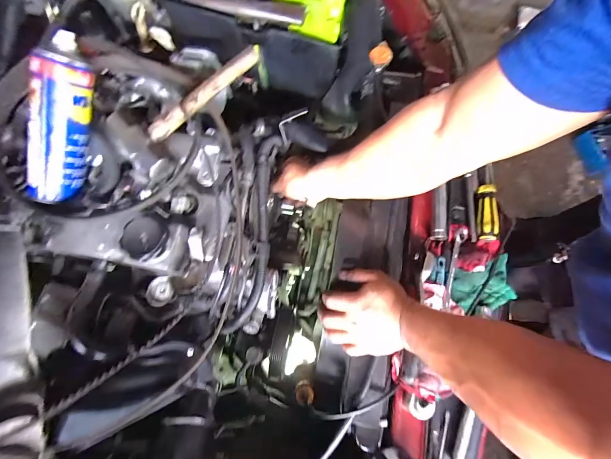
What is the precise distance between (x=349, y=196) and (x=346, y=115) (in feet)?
0.847

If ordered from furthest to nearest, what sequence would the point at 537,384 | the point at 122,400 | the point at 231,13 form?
the point at 231,13
the point at 122,400
the point at 537,384

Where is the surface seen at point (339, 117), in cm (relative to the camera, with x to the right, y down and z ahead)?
(7.8, -25.4, 65.5)

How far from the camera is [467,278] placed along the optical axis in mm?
499

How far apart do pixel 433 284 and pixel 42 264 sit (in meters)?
0.704

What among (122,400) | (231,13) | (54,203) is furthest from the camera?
(231,13)

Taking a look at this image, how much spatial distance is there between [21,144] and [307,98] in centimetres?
54.3

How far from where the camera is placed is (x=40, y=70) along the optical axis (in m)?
0.361

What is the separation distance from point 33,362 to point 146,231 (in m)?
0.208

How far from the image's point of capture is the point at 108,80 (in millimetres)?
511

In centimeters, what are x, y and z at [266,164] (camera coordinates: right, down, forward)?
(-6.4, -10.6, 47.5)

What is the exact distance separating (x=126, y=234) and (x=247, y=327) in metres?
0.231

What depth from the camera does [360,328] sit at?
408 mm

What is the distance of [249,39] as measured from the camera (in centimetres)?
54.1

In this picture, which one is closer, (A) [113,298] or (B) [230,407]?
(A) [113,298]

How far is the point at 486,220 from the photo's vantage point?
20.21 inches

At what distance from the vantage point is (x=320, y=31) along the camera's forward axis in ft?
1.884

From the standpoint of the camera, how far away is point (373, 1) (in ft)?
2.130

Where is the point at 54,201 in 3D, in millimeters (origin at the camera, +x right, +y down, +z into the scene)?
(-364, -41, 420)

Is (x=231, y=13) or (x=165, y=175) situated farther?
(x=231, y=13)

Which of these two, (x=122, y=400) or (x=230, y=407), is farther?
(x=230, y=407)

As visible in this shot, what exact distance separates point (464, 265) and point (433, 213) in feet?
0.329

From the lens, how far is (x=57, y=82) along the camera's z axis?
0.369 m
